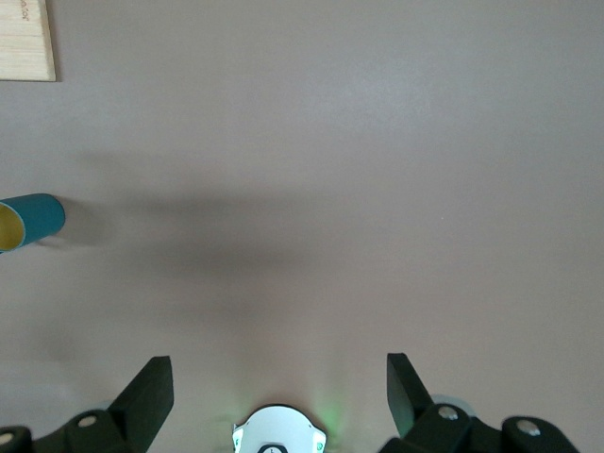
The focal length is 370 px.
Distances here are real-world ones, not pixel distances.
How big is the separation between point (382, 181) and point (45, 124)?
57.4 cm

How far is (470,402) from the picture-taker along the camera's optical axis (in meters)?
0.71

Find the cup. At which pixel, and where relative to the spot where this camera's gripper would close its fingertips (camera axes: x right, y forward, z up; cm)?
(30, 222), offset (-41.2, 39.5, 6.9)

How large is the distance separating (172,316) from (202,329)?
0.204 ft

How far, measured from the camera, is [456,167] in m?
0.60

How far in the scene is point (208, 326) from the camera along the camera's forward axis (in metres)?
0.69

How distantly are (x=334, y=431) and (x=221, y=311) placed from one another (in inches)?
13.50

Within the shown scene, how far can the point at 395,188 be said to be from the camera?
612 mm

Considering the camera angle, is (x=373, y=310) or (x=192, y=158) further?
(x=373, y=310)

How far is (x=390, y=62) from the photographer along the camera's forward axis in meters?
0.56

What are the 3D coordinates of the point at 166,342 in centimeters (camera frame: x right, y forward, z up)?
(-26.7, 70.4, -22.1)

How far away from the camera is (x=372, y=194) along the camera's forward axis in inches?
24.26

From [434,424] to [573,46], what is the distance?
2.189 ft

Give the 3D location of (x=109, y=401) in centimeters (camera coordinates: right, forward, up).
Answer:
(-40.2, 74.4, -35.7)

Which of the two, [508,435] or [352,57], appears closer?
[508,435]

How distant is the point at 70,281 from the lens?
2.234 feet

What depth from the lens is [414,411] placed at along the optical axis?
4.47 inches

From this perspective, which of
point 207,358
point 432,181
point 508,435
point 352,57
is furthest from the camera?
point 207,358
